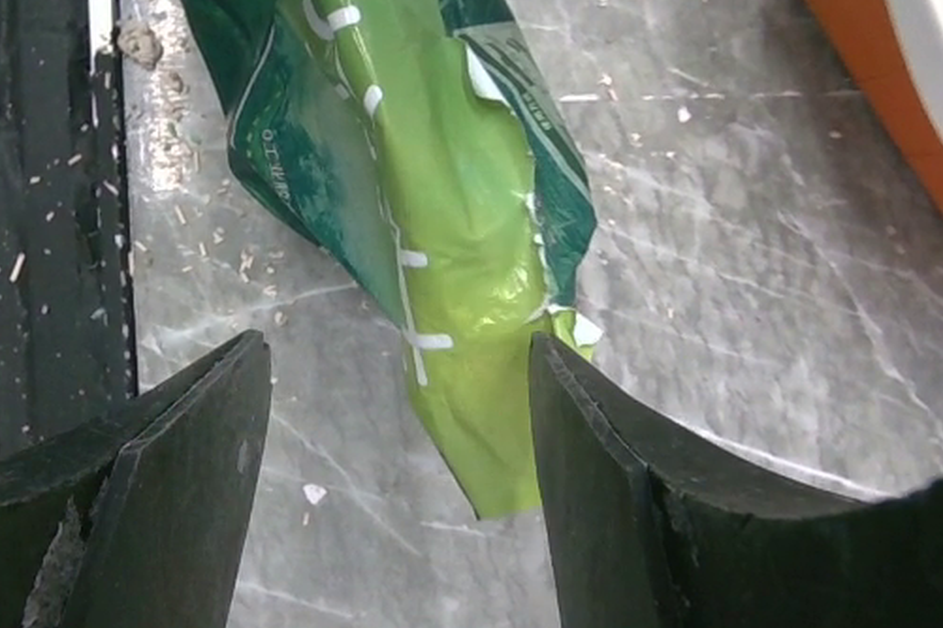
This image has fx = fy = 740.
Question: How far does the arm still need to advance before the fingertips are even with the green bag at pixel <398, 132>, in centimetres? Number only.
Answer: 2.6

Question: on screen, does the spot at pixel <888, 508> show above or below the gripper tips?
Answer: below

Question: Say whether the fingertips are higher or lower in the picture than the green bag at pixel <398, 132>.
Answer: lower

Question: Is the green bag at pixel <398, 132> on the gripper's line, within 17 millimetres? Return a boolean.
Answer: false

